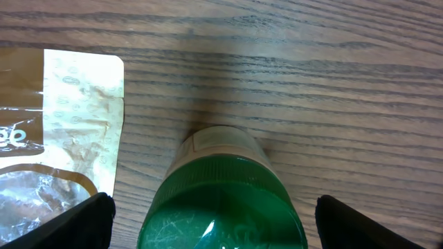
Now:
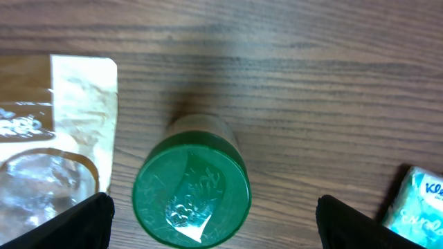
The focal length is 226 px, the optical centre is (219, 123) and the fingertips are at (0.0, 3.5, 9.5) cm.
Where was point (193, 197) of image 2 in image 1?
out of view
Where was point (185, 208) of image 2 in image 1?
out of view
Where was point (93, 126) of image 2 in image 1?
[92, 137]
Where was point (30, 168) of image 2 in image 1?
[13, 188]
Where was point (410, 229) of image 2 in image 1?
out of view
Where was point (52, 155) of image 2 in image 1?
[40, 173]
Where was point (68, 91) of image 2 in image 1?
[62, 94]
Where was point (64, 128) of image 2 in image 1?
[56, 140]
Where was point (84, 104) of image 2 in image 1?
[82, 110]
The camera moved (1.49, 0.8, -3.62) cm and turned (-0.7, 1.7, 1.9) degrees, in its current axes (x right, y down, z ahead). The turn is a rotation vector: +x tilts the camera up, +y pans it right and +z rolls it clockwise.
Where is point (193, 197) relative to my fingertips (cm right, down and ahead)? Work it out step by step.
Match in image 1: out of view, so can't triangulate
Estimated depth ≈ 11.4 cm
Right of the camera = (x - centre x) × depth / focal length = (193 - 219) × 11.4 / 226 = -1.3 cm
Down from the camera = (y - centre y) × depth / focal length = (197 - 123) × 11.4 / 226 = 3.7 cm
From the fingertips = (right, down, depth) - fingertips = (-1.3, 3.7, 11.4) - (0.0, 3.5, 9.5) = (-1.3, 0.2, 1.9) cm
Between the fingers? no
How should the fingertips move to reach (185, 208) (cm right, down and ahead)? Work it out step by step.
Match in image 1: out of view, so can't triangulate
Estimated depth ≈ 11.5 cm
Right of the camera = (x - centre x) × depth / focal length = (185 - 219) × 11.5 / 226 = -1.7 cm
Down from the camera = (y - centre y) × depth / focal length = (208 - 123) × 11.5 / 226 = 4.3 cm
From the fingertips = (right, down, depth) - fingertips = (-1.7, 4.3, 11.5) - (0.0, 3.5, 9.5) = (-1.7, 0.8, 2.0) cm
Between the fingers? maybe
